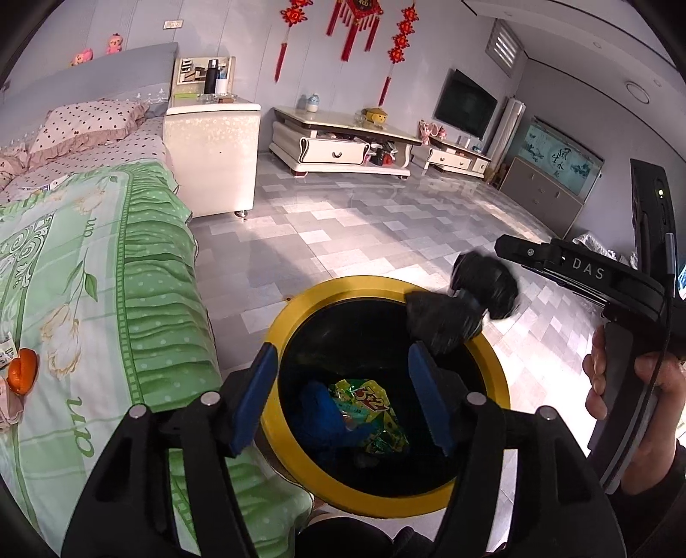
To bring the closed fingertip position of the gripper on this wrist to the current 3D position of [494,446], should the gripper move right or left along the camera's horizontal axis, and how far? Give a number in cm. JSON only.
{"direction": "right", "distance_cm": 4.2}

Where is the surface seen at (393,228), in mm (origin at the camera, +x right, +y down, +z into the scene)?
(310, -314, 1624)

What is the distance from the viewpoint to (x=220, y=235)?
1163 mm

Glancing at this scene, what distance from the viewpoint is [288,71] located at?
1744mm

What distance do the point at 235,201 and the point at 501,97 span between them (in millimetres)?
4947

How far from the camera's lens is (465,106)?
3070 mm

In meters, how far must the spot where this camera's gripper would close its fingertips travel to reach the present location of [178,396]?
0.180

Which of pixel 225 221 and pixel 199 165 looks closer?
pixel 199 165

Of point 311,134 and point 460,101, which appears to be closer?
point 311,134

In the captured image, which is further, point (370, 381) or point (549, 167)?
point (549, 167)

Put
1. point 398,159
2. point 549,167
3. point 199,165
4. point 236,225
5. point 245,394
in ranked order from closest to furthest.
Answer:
point 245,394 < point 199,165 < point 236,225 < point 398,159 < point 549,167

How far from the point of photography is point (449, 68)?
2.449 meters

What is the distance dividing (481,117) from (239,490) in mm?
4977

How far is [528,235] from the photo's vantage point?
2.565 meters

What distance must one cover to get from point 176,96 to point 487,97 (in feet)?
14.383

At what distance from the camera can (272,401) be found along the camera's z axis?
0.617 feet

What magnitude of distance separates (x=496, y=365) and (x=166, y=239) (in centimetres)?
49.0

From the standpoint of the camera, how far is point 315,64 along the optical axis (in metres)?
1.807

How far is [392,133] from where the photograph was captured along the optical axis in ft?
6.870

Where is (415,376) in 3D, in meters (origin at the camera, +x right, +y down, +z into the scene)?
(0.031, 0.042, 0.105)

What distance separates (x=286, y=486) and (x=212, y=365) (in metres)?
0.153

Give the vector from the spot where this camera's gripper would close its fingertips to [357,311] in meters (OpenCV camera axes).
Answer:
(0.016, 0.006, 0.194)

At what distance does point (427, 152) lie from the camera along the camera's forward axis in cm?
302.2

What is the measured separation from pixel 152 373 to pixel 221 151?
1.106 meters

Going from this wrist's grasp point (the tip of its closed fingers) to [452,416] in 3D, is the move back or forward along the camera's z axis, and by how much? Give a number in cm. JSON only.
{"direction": "back", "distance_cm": 5.8}

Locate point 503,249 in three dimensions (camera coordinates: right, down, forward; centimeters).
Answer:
(12.4, -2.3, 17.7)

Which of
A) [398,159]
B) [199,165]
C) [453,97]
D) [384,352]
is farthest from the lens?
[453,97]
